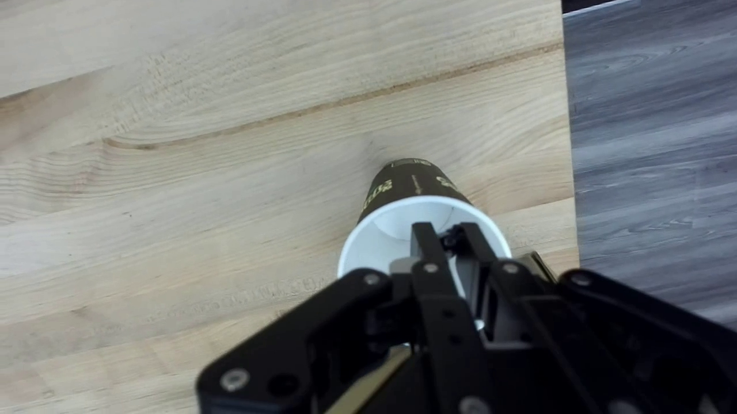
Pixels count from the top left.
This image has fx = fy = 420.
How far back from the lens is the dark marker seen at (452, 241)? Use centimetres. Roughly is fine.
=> approximately 17 cm
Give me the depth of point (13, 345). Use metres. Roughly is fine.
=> approximately 0.37 m
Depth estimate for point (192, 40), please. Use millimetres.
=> approximately 269 mm
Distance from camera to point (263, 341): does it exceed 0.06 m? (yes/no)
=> yes
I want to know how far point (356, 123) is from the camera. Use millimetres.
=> approximately 290 mm
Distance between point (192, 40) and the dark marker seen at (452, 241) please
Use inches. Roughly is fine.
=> approximately 8 in
